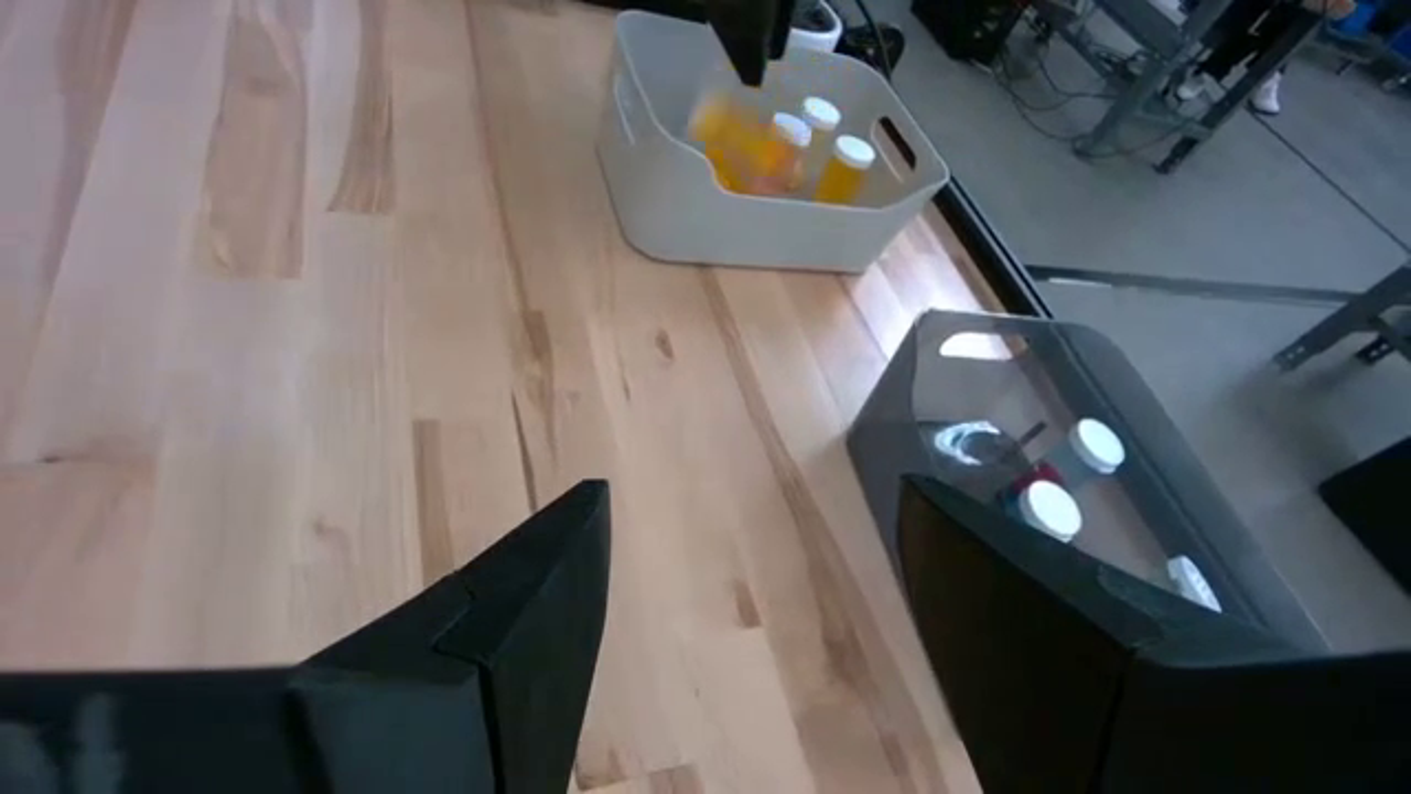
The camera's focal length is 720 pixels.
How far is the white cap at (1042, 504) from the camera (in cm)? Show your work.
Actual span ≈ 2.8 cm
Edges: (1021, 492), (1079, 524)
Span in pixels = √((1079 - 1021)² + (524 - 492)²) = 66 px
Depth = focal length × actual span / span in pixels = 720 × 2.8 / 66 = 30.5 cm
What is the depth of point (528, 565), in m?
0.08
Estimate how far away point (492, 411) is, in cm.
31.7
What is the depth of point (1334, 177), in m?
3.69
